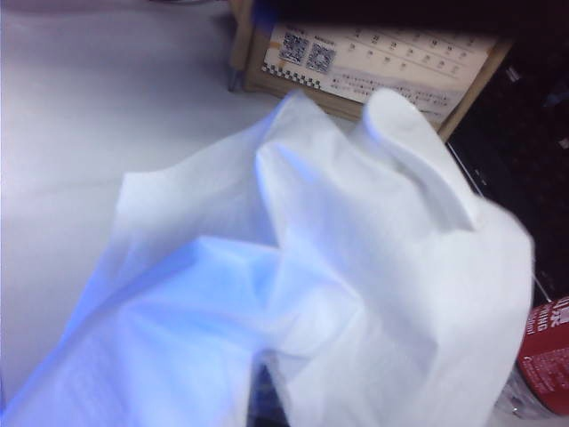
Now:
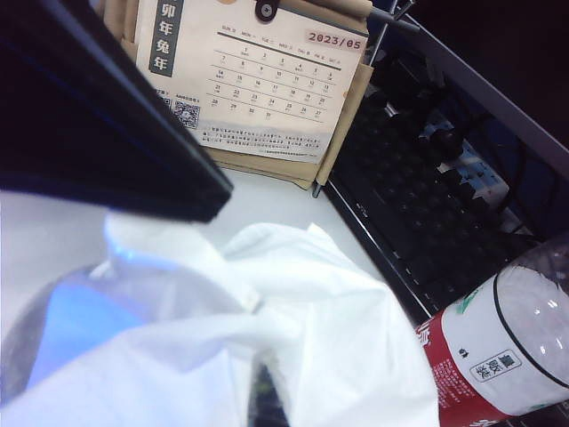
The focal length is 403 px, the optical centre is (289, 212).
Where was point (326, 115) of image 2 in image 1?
[464, 71]
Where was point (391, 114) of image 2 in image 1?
[514, 79]
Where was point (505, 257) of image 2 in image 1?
out of view
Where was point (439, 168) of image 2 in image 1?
[561, 143]
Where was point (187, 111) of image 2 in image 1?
[322, 55]
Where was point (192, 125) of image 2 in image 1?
[324, 70]
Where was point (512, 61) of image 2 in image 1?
out of view
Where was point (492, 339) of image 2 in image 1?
out of view
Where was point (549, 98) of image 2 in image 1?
out of view
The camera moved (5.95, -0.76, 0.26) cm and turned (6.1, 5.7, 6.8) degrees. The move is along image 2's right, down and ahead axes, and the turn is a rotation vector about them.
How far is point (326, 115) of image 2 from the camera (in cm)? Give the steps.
Match in image 1: (464, 71)
Lens distortion: small
With the camera's turn undone = (464, 71) rotated by (-6.1, -5.7, -6.8) degrees = (399, 106)
Parallax in x = 399 - 326 = 73 px
Pixels from centre = 399 - 289 = 110 px
Depth = (focal length × move right - pixels from centre × move ahead) / parallax = (403 × 5.95 - 110 × 0.26) / 73 = (2397.85 - 28.6) / 73 = 2369.25 / 73 = 32.5 cm
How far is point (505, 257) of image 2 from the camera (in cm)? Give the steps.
Match in image 1: out of view, so can't triangulate
Estimated depth ≈ 34.9 cm
